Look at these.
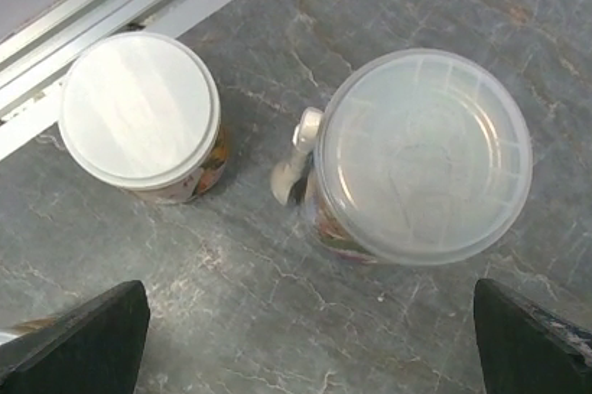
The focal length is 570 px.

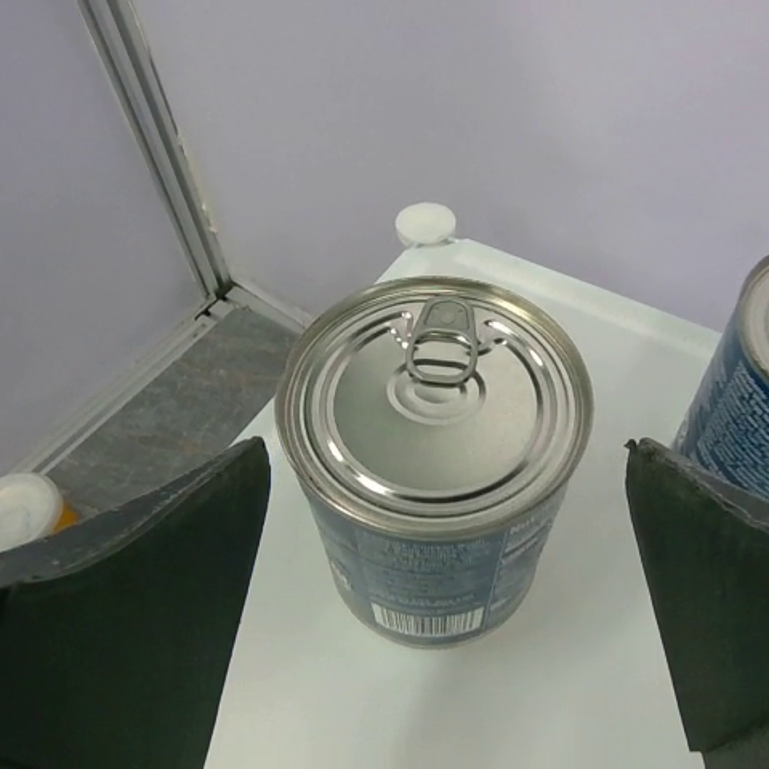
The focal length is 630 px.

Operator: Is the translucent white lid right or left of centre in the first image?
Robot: Right.
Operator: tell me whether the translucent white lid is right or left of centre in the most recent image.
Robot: Left.
